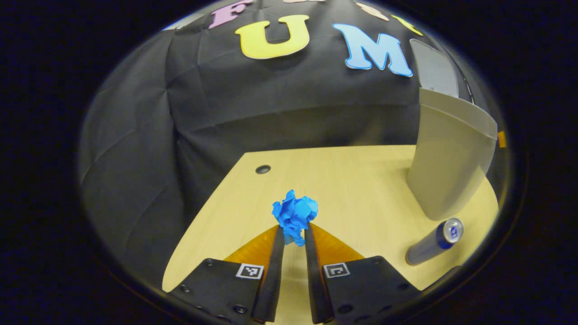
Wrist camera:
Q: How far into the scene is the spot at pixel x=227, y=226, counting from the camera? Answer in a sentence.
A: In this image, the depth of the spot at pixel x=227, y=226 is roughly 0.395m.
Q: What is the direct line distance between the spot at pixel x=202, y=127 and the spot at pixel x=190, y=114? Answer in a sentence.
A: The distance separating the spot at pixel x=202, y=127 and the spot at pixel x=190, y=114 is roughly 0.146m.
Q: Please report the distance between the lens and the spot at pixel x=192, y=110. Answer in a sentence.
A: The image puts the spot at pixel x=192, y=110 at a depth of 0.757m.
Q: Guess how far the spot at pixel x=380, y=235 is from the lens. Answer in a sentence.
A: The distance between the lens and the spot at pixel x=380, y=235 is 0.280m.
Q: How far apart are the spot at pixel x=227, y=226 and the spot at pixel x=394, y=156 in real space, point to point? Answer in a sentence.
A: From the spot at pixel x=227, y=226 to the spot at pixel x=394, y=156 it is 0.770m.
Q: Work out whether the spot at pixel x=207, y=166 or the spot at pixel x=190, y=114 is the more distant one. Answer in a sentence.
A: When the spot at pixel x=207, y=166 and the spot at pixel x=190, y=114 are compared by camera distance, the farther is the spot at pixel x=207, y=166.
